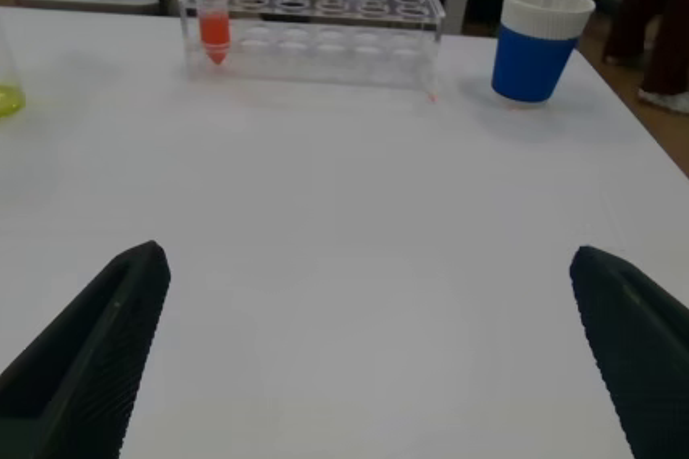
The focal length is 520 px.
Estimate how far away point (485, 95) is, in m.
0.51
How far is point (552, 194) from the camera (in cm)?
39.7
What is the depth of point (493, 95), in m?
0.51
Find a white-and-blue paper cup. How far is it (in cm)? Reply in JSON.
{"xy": [540, 29], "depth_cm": 44.1}
